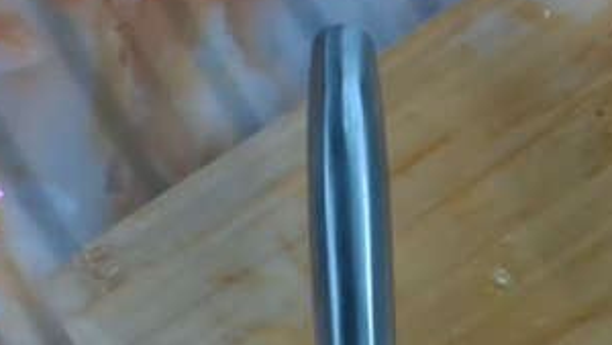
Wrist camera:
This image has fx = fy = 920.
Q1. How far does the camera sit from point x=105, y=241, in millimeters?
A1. Point x=105, y=241 sits about 325 mm away.

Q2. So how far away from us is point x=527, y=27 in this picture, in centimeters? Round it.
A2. That's 32 cm.

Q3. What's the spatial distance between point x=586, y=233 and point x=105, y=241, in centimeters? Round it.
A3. I get 17 cm.

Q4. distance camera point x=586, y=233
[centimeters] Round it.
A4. 31 cm from the camera.

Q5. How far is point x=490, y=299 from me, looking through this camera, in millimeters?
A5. Close to 311 mm.

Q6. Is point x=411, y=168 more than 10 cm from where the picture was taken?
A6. yes

